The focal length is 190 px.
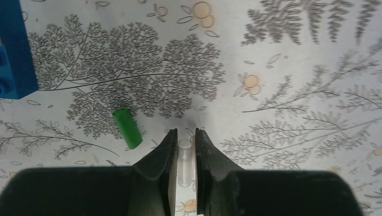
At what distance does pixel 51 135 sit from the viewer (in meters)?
0.15

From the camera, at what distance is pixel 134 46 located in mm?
127

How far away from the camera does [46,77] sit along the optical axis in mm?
132

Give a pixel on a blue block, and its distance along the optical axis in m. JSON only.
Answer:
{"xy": [13, 49], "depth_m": 0.111}

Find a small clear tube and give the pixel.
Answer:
(185, 162)

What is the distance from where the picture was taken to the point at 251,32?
128 mm

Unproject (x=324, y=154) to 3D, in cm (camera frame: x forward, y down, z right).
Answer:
(17.7, 4.1, 12.3)

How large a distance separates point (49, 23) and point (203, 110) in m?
0.12

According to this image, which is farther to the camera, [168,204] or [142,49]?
[142,49]

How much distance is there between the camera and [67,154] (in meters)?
0.16

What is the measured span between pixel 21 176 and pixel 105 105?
0.12 metres

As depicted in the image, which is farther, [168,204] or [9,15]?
[9,15]

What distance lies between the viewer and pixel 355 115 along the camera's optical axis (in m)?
0.16

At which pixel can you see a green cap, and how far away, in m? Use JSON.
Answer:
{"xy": [127, 128], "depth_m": 0.144}

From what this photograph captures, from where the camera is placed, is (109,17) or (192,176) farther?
(192,176)

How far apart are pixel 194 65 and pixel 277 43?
5.9 cm

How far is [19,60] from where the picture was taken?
0.12m

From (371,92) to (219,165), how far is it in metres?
0.15

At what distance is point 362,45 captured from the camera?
0.446 ft

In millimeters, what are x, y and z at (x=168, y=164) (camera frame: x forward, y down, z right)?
(82, 23, -10)
